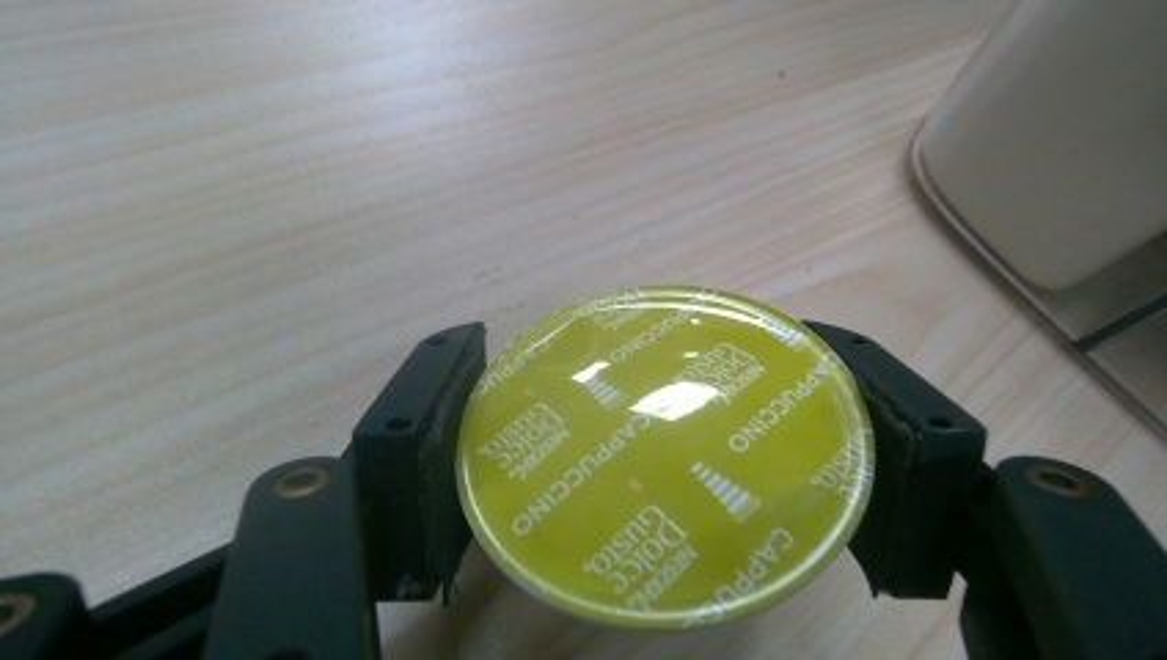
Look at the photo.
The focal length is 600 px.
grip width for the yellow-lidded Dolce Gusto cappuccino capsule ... 0.050 m
